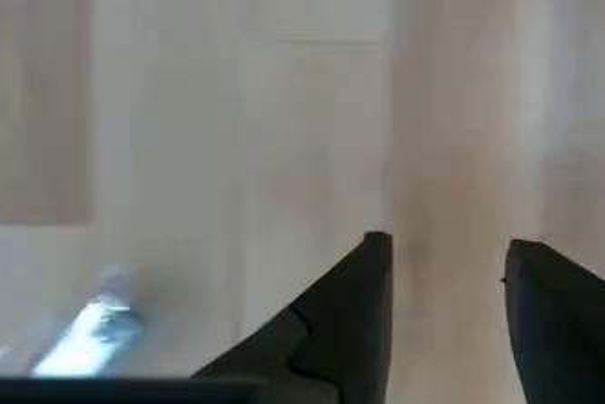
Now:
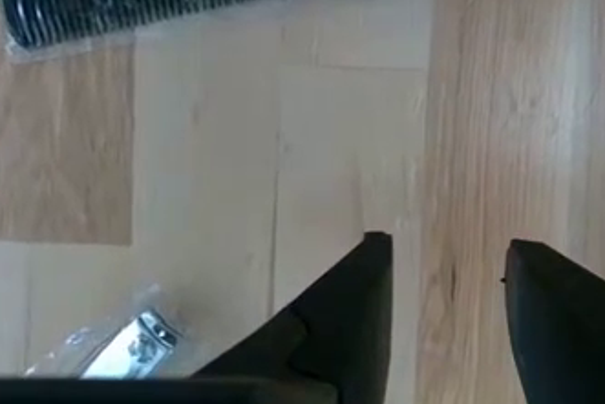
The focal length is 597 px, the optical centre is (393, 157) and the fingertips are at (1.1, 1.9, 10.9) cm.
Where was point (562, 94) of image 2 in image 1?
[528, 67]
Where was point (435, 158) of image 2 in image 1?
[401, 135]
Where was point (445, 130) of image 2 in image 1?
[409, 107]
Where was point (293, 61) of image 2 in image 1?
[250, 34]
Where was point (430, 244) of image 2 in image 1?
[395, 221]
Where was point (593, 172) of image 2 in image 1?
[562, 148]
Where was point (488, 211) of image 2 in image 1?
[457, 190]
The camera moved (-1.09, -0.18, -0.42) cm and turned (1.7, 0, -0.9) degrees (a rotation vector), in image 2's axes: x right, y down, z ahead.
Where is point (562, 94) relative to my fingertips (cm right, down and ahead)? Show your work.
In image 1: (528, 67)
Lens distortion: small
Corrected for the turn = (528, 67) rotated by (-1.7, 0, 0.9) degrees = (529, 87)
Shift in x = 529 - 562 = -33 px
Pixels from centre = 529 - 393 = 136 px
Depth = (focal length * move right - pixels from centre * move ahead) / shift = (597 * (-1.09) - 136 * (-0.42)) / (-33) = (-650.73 - (-57.12)) / (-33) = -593.61 / (-33) = 18.0 cm
Right of the camera = (x - centre x) * depth / focal length = (562 - 393) * 18.0 / 597 = 5.1 cm
Down from the camera = (y - centre y) * depth / focal length = (94 - 157) * 18.0 / 597 = -1.9 cm
Offset = (right, down, depth) - fingertips = (5.1, -1.9, 18.0) - (1.1, 1.9, 10.9) = (4.0, -3.8, 7.1) cm
Between the fingers? no
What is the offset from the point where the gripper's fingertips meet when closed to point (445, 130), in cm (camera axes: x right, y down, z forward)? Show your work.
In image 1: (409, 107)
Lens distortion: small
Corrected for the turn = (409, 107) rotated by (-1.7, 0, 0.9) degrees = (410, 125)
Shift in x = 410 - 445 = -35 px
Pixels from centre = 410 - 393 = 17 px
Depth = (focal length * move right - pixels from centre * move ahead) / shift = (597 * (-1.09) - 17 * (-0.42)) / (-35) = (-650.73 - (-7.14)) / (-35) = -643.59 / (-35) = 18.4 cm
Right of the camera = (x - centre x) * depth / focal length = (445 - 393) * 18.4 / 597 = 1.6 cm
Down from the camera = (y - centre y) * depth / focal length = (130 - 157) * 18.4 / 597 = -0.8 cm
Offset = (right, down, depth) - fingertips = (1.6, -0.8, 18.4) - (1.1, 1.9, 10.9) = (0.5, -2.7, 7.5) cm
Between the fingers? no
